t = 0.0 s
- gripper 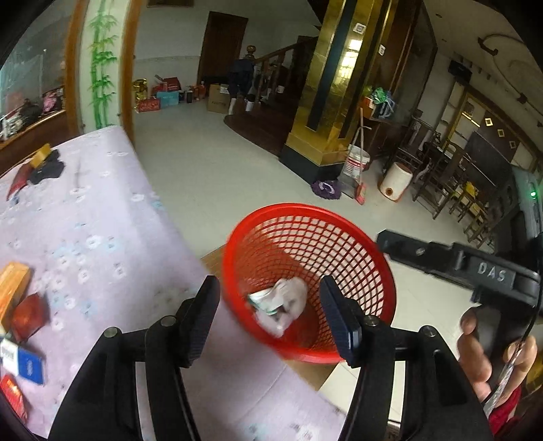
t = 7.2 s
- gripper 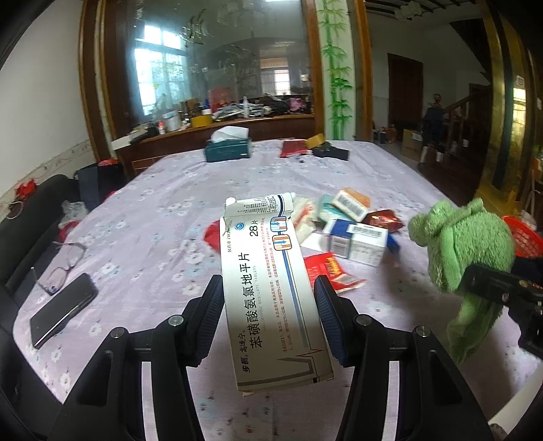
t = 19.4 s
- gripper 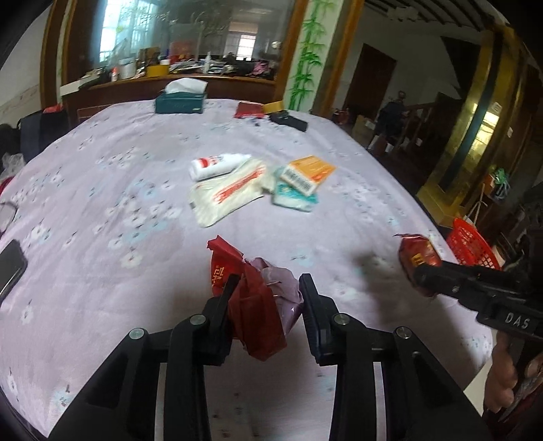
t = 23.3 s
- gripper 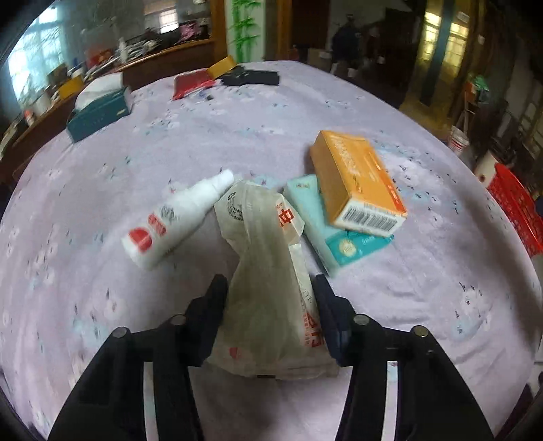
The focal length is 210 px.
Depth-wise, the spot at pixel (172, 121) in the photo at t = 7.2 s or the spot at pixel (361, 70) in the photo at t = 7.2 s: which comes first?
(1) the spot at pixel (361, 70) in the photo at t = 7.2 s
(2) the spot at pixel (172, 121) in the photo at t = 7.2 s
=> (1) the spot at pixel (361, 70) in the photo at t = 7.2 s
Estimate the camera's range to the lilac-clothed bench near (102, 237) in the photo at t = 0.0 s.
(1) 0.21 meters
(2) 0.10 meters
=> (1) 0.21 meters
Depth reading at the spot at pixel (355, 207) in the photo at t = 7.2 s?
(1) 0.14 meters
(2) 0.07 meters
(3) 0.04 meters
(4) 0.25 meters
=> (4) 0.25 meters
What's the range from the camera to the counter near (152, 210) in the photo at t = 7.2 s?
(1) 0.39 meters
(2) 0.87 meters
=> (1) 0.39 meters
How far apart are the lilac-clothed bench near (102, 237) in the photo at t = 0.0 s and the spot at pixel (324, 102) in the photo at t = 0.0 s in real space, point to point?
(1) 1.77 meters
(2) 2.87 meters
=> (1) 1.77 meters
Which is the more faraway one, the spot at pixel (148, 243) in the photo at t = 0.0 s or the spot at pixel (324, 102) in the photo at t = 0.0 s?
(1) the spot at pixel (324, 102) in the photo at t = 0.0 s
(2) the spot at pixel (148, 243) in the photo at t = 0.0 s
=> (1) the spot at pixel (324, 102) in the photo at t = 0.0 s
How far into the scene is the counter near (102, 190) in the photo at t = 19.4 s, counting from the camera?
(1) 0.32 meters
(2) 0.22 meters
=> (2) 0.22 meters
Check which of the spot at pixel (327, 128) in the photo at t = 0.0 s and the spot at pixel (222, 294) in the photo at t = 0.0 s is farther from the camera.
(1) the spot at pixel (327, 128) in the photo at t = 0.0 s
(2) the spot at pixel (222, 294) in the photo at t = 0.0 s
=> (1) the spot at pixel (327, 128) in the photo at t = 0.0 s
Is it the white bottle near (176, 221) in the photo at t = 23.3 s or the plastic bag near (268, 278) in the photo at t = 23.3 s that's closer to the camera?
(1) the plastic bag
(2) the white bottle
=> (1) the plastic bag
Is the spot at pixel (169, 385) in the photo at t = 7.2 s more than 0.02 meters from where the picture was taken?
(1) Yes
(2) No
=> (1) Yes
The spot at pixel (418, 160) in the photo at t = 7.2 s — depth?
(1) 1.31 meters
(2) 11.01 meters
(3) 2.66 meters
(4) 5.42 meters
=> (3) 2.66 meters
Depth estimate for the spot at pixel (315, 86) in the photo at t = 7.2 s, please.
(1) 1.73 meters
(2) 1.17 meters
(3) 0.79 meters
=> (3) 0.79 meters
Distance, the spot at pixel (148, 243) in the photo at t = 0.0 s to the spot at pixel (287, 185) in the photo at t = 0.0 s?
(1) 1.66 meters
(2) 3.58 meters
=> (1) 1.66 meters
